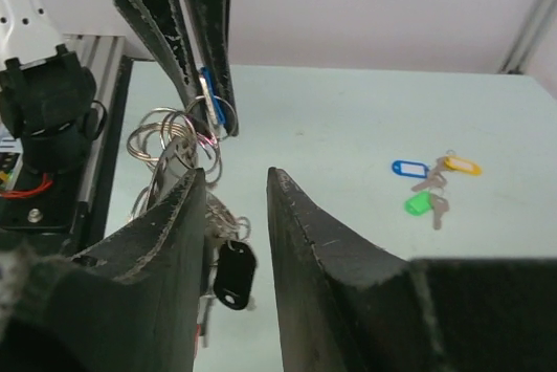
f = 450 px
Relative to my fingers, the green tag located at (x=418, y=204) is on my right.
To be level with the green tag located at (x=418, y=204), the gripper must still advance 185 mm.
